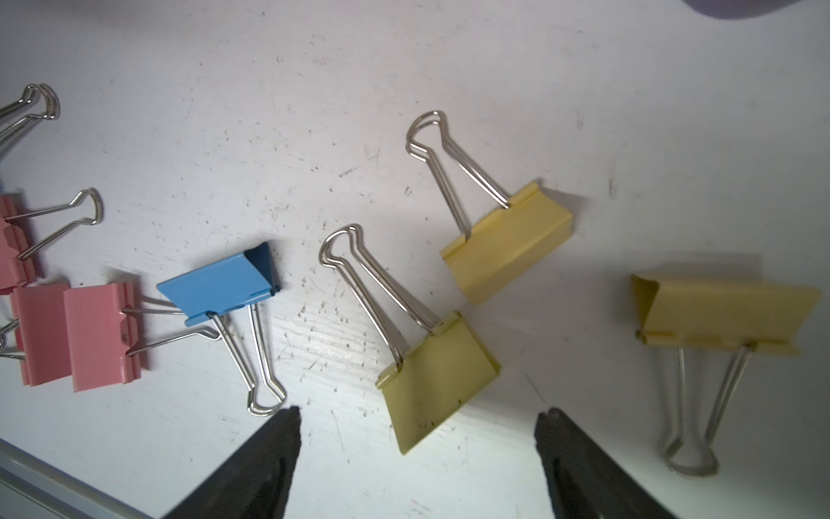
Q: If the image is turned a quarter turn clockwise, does the blue clip at pixel (234, 282) end up lower or higher than the yellow clip at pixel (499, 247)?
A: higher
Q: If the blue clip at pixel (234, 282) is nudged a bit to the right in the camera view, does the horizontal gap between it and the yellow clip at pixel (499, 247) shrink?
A: yes
